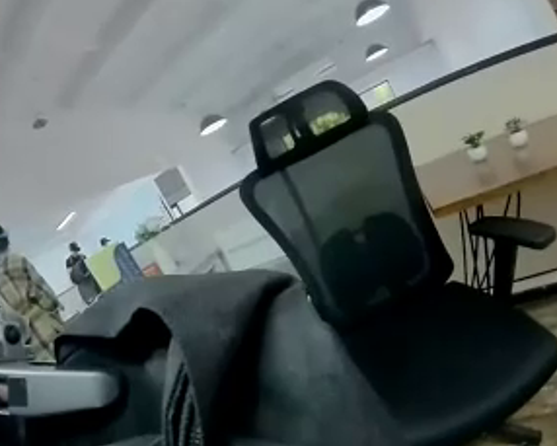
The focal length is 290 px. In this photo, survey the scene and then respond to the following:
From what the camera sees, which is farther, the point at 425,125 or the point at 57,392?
the point at 425,125

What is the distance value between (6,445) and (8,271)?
145.5cm

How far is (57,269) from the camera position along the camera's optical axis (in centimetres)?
425.3

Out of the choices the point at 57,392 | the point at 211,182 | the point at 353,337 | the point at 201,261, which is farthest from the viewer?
the point at 211,182

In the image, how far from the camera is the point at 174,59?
4052 mm

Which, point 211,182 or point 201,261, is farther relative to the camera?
point 211,182

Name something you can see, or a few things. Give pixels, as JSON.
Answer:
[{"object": "bag", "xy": [215, 359]}]

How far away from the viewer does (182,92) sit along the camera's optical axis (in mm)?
4821

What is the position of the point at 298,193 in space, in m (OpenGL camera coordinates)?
(0.063, 0.089, -0.928)

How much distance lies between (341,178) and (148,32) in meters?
3.791

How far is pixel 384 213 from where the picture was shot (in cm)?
90.9

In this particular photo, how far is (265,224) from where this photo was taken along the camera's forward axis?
905 millimetres

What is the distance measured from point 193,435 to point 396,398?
67.7 cm

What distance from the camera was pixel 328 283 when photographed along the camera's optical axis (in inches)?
35.68

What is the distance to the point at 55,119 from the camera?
10.702 ft

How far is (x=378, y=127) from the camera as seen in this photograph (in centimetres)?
91.3

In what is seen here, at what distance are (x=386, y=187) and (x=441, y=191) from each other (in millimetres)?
156

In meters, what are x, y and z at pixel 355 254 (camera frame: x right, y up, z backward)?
(0.234, -0.090, -0.911)
